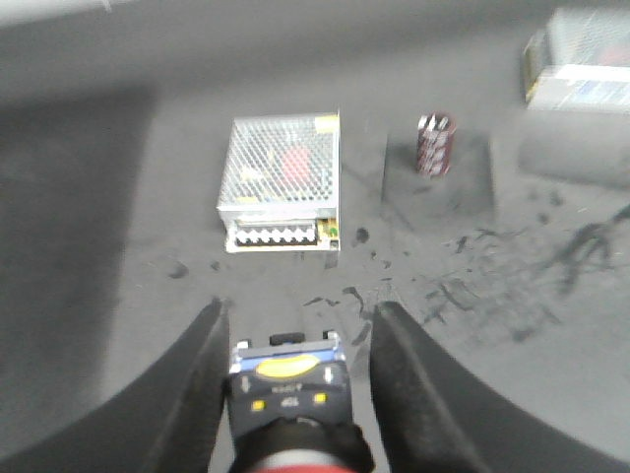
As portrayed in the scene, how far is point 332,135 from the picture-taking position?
1.419ft

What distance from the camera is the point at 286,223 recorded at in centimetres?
39.3

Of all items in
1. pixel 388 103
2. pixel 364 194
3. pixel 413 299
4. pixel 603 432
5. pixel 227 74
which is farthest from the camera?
pixel 227 74

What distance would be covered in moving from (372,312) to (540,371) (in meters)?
0.116

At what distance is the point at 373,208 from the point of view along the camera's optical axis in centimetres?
42.5

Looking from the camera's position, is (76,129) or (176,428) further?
(76,129)

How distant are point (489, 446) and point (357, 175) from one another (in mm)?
396

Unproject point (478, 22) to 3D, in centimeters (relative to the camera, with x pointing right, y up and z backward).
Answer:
(21.1, 23.2, -58.8)

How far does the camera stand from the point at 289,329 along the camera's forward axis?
36.1 cm

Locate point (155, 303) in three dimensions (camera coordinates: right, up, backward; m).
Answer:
(-0.117, -0.069, -0.388)

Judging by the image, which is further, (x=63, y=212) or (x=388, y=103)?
(x=388, y=103)

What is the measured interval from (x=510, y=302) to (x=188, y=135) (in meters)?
0.348

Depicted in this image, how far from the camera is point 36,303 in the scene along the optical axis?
1.315 feet

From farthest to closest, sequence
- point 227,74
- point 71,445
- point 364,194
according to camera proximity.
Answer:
point 227,74 > point 364,194 > point 71,445

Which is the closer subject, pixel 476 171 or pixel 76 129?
pixel 476 171

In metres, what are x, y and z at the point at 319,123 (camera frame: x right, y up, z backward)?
(0.015, 0.084, -0.444)

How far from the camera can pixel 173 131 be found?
52.2cm

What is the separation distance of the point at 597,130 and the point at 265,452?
0.477m

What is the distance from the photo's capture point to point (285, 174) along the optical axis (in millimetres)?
408

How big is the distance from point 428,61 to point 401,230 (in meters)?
0.242

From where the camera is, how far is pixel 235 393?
9.9 centimetres

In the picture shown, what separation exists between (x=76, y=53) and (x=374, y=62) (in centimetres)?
39.0

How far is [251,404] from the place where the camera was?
0.097m
